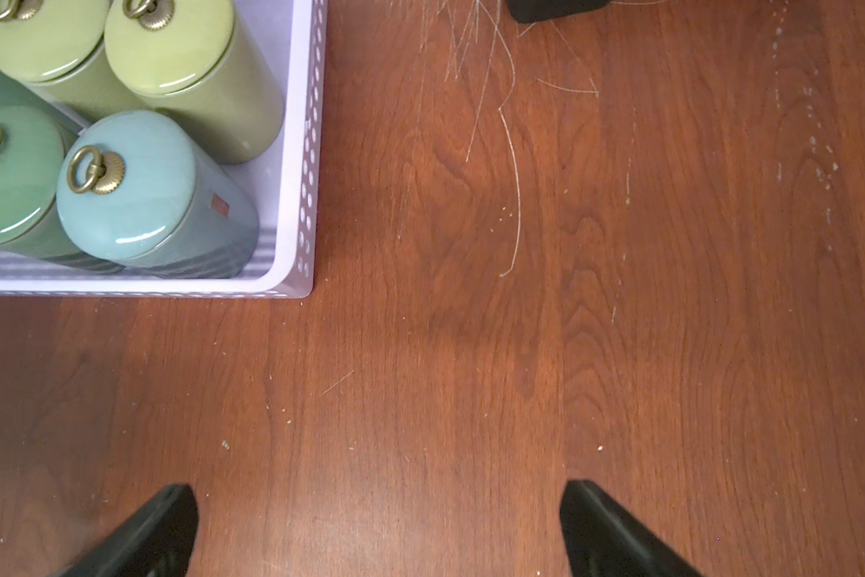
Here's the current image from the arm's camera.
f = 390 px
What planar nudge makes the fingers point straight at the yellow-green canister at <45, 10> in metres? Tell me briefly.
You'd go 0.193 meters to the left and 0.122 meters up.
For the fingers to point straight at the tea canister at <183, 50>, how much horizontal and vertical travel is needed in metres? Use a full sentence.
Move 0.109 meters to the left and 0.102 meters up to align with the tea canister at <183, 50>.
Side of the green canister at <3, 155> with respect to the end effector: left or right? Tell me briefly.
The green canister at <3, 155>? left.
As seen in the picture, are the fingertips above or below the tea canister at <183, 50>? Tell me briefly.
In the picture, the fingertips are below the tea canister at <183, 50>.
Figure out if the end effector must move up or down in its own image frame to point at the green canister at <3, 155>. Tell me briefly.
Up, as the camera sees it.
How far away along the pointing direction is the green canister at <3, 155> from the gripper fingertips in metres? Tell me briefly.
About 0.152 meters along the axis.
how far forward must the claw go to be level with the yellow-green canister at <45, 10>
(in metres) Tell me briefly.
About 0.197 meters.
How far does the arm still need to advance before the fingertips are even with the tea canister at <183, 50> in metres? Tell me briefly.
0.175 meters more.
